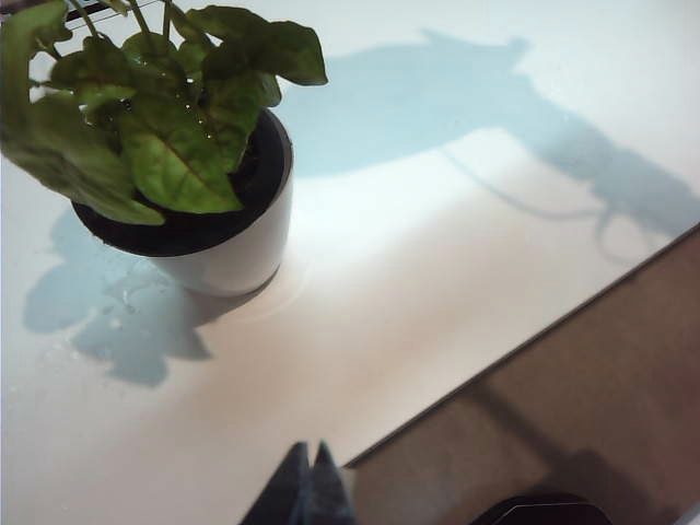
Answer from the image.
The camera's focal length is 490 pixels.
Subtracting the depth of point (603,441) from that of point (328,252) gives -23.0 inches.
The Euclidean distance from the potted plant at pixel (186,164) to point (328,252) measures 8.5 inches.
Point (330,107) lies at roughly 20.8 inches from the camera.
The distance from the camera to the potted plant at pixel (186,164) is 9.4 inches.
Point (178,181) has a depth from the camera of 9.4 inches.
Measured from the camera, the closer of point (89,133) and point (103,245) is point (89,133).
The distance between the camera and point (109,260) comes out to 17.1 inches.
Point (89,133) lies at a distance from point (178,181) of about 1.6 inches.
